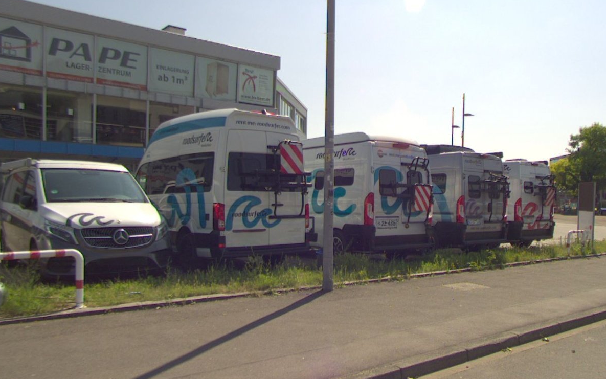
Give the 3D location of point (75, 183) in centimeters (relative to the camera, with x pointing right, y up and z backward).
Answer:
(-471, 10, -1077)

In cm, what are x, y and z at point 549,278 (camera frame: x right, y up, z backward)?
(468, -162, -940)

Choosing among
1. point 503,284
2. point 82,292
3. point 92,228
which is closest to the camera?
point 82,292

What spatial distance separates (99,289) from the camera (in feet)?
21.7

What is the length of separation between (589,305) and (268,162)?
564 cm

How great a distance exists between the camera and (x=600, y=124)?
75426 millimetres

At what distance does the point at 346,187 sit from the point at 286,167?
176cm

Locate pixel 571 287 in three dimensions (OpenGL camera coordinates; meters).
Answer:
(4.76, -1.66, -8.73)

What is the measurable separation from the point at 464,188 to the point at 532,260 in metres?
2.39

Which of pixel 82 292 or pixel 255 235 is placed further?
pixel 255 235

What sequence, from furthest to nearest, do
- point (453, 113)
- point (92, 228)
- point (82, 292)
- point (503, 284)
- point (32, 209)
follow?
point (453, 113) → point (503, 284) → point (32, 209) → point (92, 228) → point (82, 292)

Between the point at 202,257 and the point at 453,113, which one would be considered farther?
the point at 453,113

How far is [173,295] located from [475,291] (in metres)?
4.69

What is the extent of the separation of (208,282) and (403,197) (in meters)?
4.72

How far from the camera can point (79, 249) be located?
7014 millimetres

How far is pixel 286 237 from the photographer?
9.09m

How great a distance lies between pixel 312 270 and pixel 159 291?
8.38 feet

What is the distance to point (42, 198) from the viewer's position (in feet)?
25.2

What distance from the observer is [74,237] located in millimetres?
7018

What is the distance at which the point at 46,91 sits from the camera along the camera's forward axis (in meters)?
30.4

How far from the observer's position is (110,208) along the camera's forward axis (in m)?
7.66

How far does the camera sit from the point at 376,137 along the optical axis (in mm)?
10067

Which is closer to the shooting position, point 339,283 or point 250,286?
point 250,286
